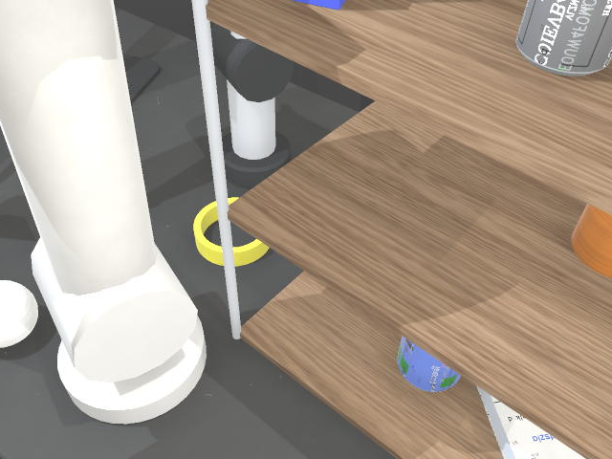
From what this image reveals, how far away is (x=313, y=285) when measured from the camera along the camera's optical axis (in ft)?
2.181

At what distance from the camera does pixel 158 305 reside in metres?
0.477

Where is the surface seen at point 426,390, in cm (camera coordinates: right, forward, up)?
(11.8, 57.0, -15.7)

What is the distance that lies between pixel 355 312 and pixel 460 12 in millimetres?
357

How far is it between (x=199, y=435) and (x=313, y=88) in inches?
67.79

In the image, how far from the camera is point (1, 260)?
693 mm

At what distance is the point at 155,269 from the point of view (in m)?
0.488

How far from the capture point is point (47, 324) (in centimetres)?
63.4

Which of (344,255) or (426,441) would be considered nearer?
(344,255)

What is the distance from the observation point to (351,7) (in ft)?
1.209

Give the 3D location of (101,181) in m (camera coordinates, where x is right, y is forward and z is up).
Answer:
(-0.133, 0.393, 0.032)

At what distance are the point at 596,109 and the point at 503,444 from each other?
0.349 metres

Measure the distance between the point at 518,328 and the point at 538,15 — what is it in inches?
8.49

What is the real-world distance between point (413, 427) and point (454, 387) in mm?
62

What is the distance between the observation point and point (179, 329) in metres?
0.513

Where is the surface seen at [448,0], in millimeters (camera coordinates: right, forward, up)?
(92, 380, 149)

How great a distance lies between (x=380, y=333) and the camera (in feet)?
2.040

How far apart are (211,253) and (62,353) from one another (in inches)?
7.48

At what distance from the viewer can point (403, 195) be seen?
0.510 m
